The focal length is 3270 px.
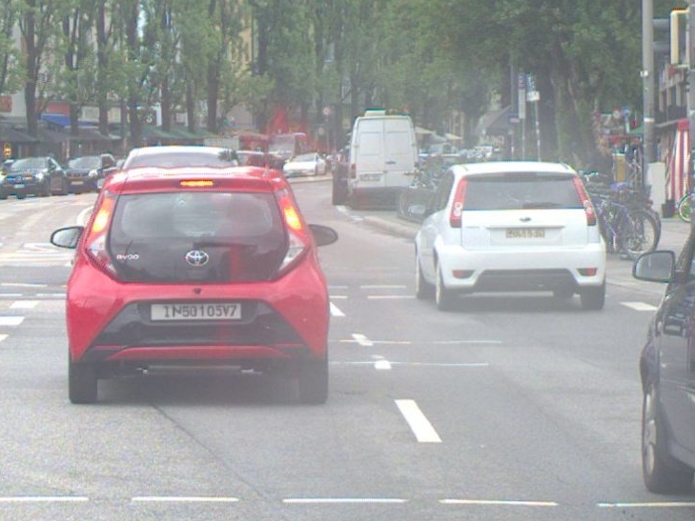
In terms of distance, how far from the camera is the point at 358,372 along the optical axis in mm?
23364

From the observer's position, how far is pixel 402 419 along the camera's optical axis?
63.0ft

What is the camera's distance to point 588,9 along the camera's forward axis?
80.2 metres

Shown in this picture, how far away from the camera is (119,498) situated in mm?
14761

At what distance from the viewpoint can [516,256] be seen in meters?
31.3

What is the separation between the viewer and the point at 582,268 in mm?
31292

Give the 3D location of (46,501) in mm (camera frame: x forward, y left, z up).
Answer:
(14440, 1332, -1060)

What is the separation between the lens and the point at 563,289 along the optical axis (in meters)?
31.8

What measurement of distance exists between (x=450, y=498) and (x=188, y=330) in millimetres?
4802

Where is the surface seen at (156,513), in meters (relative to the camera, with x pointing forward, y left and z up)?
(14.30, 0.83, -1.10)

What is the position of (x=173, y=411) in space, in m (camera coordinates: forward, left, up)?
(19.54, 1.04, -0.90)

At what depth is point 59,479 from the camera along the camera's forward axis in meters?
15.6

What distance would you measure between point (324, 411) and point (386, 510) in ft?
17.4

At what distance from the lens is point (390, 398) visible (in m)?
20.9
